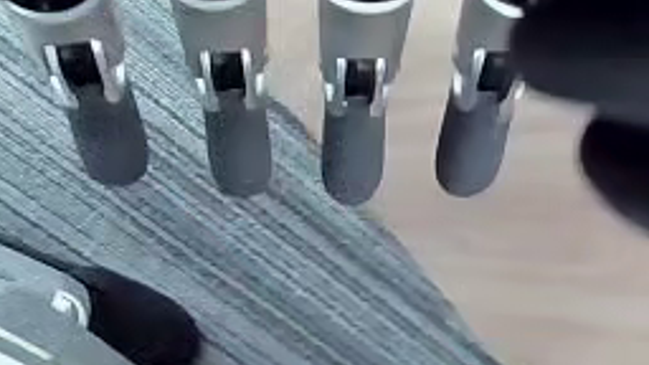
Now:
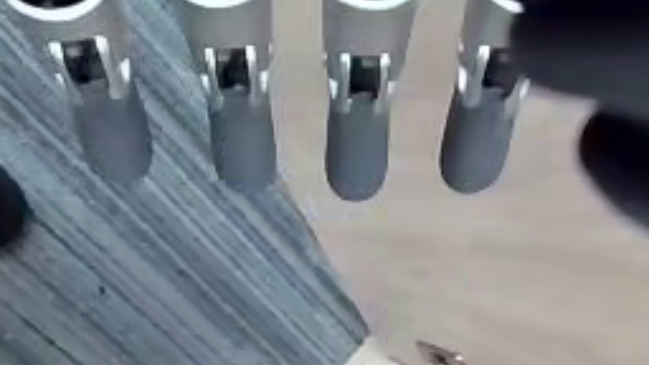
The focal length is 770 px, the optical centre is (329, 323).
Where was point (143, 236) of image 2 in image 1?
[300, 339]
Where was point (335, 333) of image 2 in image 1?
out of view
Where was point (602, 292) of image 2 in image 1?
out of view
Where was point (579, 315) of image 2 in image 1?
out of view
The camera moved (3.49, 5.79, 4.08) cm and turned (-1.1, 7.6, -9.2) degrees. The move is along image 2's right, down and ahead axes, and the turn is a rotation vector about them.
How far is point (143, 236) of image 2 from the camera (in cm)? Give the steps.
Same point in image 1: (300, 339)
Lens distortion: small
With the camera's turn undone = (300, 339) rotated by (1.1, -7.6, 9.2) degrees = (196, 311)
Shift in y = 311 - 236 = 75 px
Pixels from centre = 311 - 323 = -12 px
Depth = (focal length × move down - pixels from centre × move ahead) / shift = (770 × 5.79 - (-12) × 4.08) / 75 = (4458.3 - (-48.96)) / 75 = 4507.26 / 75 = 60.1 cm
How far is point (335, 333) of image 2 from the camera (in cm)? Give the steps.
Same point in image 1: out of view, so can't triangulate
Depth by eye ≈ 69.7 cm
